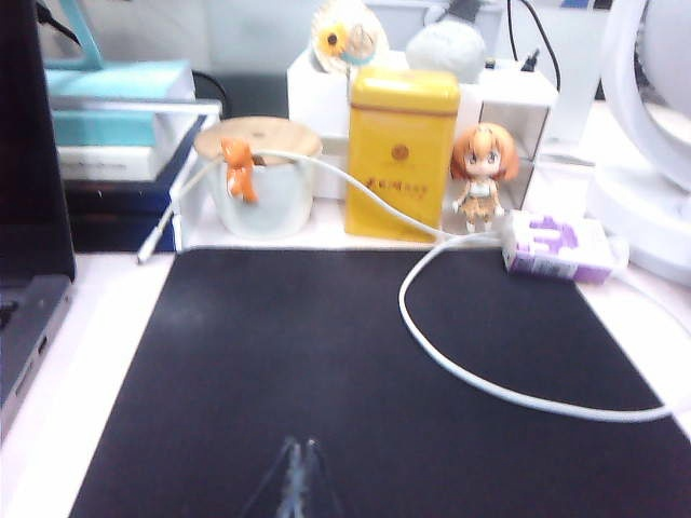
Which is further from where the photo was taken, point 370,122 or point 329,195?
point 329,195

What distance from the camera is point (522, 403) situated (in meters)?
0.28

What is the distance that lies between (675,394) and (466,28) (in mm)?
334

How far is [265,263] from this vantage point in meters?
0.39

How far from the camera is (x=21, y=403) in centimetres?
26.6

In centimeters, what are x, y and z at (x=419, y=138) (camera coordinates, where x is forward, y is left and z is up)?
(38.9, -5.4, 9.4)

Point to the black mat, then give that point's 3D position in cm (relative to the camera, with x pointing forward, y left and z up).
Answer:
(356,378), at (29.4, -0.3, -7.3)

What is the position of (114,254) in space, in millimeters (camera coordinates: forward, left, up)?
(395, 189, 3)

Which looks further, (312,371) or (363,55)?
(363,55)

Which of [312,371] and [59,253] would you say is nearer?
[312,371]

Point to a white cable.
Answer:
[464, 372]

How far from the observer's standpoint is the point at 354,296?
0.36 m

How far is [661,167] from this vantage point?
0.42 meters

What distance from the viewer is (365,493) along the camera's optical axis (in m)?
0.23

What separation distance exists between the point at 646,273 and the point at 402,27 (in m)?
0.38

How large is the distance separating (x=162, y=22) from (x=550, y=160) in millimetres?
498

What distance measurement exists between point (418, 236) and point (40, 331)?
0.29 metres

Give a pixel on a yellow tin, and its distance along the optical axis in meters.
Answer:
[398,151], 0.396 meters

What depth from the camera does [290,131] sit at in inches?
16.68

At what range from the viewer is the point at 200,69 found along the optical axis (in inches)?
23.89

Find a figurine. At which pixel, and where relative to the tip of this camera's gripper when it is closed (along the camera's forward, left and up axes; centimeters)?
[483, 174], offset (32.4, -12.1, 10.8)
